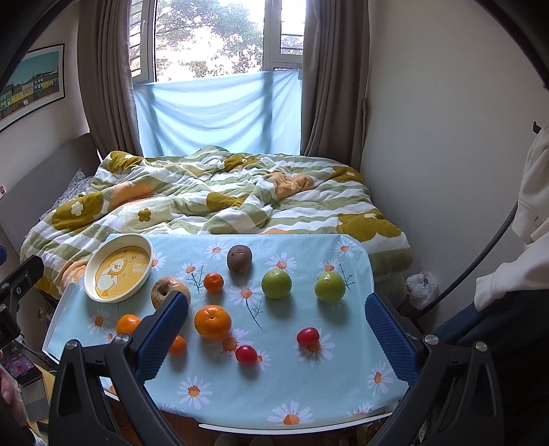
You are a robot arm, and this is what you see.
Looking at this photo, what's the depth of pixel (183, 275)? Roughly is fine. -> Approximately 40 cm
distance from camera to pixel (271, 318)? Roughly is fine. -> Approximately 34 cm
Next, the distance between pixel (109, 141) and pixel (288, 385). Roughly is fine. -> Approximately 186 cm
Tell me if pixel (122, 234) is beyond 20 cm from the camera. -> Yep
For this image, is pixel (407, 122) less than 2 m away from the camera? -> Yep
